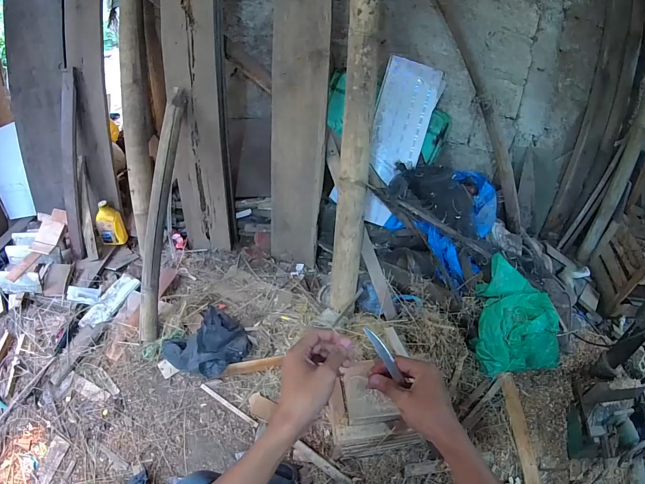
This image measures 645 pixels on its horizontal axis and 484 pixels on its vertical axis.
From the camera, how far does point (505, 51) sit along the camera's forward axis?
1.146 metres

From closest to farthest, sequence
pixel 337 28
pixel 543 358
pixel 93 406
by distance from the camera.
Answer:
1. pixel 93 406
2. pixel 543 358
3. pixel 337 28

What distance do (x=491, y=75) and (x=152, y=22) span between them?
4.554 feet

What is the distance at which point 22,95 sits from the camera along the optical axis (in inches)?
40.21

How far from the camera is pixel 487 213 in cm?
129.4

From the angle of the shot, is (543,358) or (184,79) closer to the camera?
(543,358)

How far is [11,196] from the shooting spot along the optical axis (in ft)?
4.252

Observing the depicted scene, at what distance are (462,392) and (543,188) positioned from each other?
108.6 cm

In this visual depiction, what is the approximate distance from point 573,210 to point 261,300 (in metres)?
1.579

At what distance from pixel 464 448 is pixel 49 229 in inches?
58.31

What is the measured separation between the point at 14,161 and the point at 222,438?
65.50 inches

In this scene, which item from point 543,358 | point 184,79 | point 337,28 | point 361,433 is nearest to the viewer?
point 361,433

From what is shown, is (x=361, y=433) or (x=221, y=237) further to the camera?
(x=221, y=237)

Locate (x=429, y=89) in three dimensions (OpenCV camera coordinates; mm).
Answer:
(424, -605, 1244)

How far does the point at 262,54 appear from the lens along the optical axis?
131.4 cm

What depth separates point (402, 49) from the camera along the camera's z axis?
3.989 feet

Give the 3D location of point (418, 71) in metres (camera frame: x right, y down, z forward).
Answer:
(0.388, -0.684, 1.242)

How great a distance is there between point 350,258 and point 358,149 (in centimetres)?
31.3

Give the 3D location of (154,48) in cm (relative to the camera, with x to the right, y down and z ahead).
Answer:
(-64.1, -80.9, 113.6)

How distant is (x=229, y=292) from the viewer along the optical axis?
1.160 m

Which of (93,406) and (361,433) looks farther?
(93,406)

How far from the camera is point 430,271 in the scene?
3.789ft

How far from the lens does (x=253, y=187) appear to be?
141.9 centimetres
